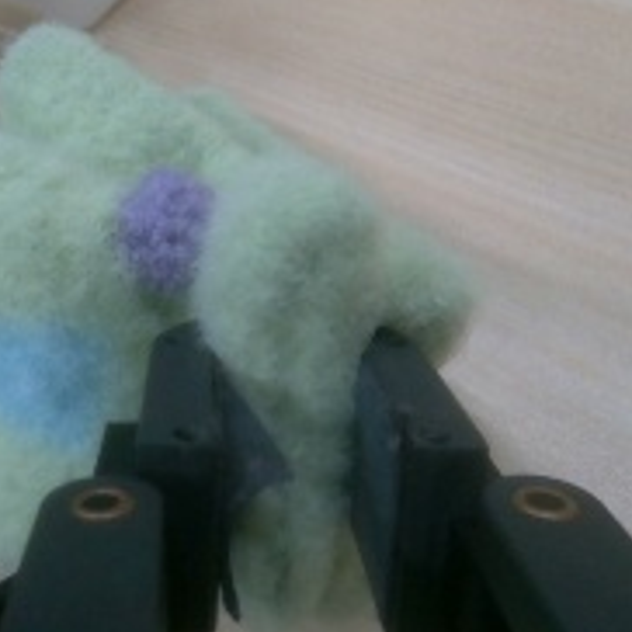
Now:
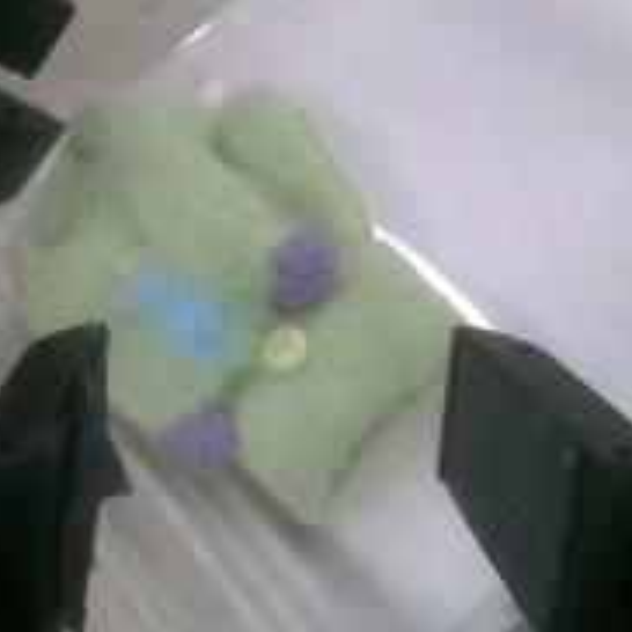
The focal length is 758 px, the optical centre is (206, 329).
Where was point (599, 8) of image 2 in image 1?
out of view
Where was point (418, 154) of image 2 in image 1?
out of view
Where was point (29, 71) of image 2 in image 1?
moved
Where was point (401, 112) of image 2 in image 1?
out of view
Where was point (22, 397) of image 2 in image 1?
on the gripper
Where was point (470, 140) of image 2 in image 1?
out of view
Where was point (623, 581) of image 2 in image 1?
on the gripper
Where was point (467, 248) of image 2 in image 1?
out of view
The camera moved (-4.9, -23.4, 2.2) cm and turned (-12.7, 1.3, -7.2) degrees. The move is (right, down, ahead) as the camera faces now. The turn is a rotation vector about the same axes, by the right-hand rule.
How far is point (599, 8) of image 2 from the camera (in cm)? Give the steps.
Same point in image 1: out of view, so can't triangulate
Depth ≈ 21.4 cm
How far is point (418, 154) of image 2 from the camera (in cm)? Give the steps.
Same point in image 1: out of view, so can't triangulate
Depth ≈ 21.8 cm
